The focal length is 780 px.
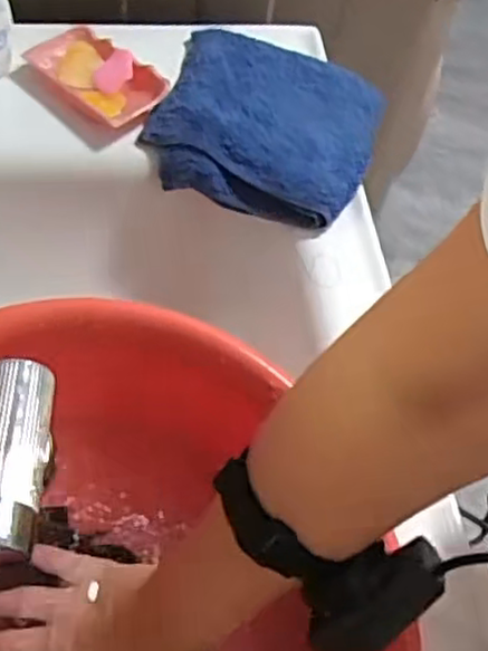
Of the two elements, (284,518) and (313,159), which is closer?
(284,518)

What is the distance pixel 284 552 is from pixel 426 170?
5.012ft

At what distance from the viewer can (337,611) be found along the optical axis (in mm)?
393

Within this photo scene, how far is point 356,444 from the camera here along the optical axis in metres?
0.342

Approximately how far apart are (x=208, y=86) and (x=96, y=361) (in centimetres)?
29.7

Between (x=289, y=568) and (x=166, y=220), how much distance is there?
380mm

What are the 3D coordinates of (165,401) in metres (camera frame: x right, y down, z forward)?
(-0.050, 0.047, 0.497)

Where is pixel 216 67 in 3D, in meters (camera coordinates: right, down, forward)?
(-0.025, -0.230, 0.677)

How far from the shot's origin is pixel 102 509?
1.737ft

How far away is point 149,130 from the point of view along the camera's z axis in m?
0.652

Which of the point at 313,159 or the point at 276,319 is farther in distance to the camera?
the point at 276,319

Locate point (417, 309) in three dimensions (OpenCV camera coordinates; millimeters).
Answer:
(68, -7, 322)

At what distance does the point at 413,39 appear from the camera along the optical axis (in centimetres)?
88.1

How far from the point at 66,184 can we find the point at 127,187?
2.09 inches

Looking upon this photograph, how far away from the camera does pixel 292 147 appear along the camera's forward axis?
0.647m

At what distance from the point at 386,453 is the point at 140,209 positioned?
402 millimetres

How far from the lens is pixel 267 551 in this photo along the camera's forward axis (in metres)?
0.382

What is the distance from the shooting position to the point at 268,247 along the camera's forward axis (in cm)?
73.5

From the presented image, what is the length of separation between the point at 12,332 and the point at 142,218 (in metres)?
0.245

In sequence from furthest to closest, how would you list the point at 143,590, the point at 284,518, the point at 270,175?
the point at 270,175
the point at 143,590
the point at 284,518

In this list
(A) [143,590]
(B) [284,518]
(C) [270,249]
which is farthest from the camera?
(C) [270,249]

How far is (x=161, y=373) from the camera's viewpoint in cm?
48.9

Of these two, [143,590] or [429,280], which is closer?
[429,280]
